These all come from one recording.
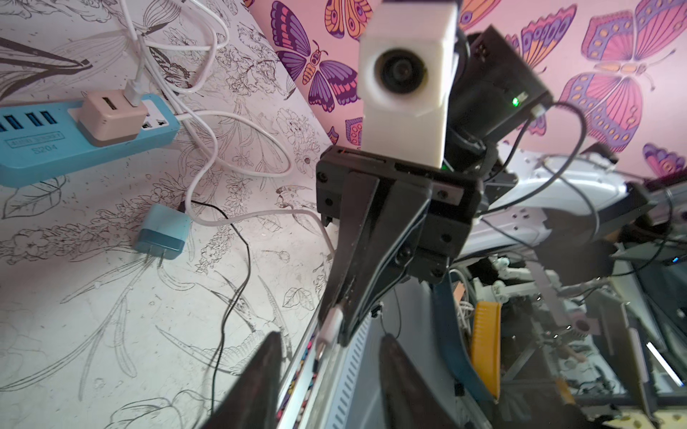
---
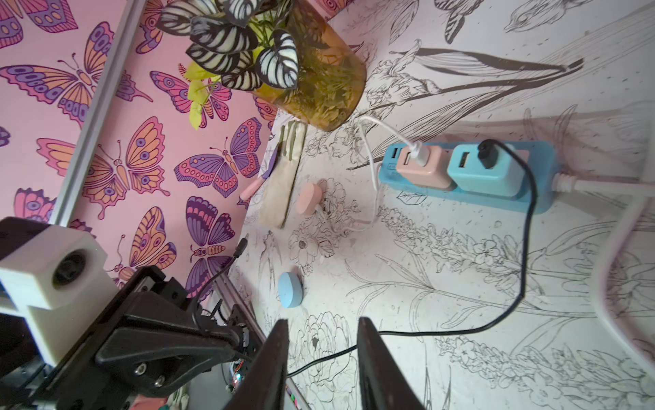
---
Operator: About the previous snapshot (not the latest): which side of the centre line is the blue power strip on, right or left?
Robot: left
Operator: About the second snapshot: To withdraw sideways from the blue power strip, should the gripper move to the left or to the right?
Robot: left
